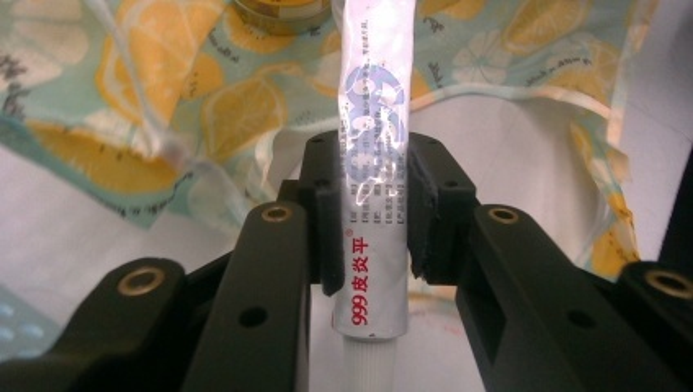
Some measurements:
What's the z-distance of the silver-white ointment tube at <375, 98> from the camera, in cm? 8.7
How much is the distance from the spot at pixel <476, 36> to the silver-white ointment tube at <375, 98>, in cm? 16.5
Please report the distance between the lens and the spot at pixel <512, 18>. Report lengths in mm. 216
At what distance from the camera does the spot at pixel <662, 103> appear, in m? 0.237
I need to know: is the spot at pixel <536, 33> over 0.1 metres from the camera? yes
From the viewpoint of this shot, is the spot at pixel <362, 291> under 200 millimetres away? yes
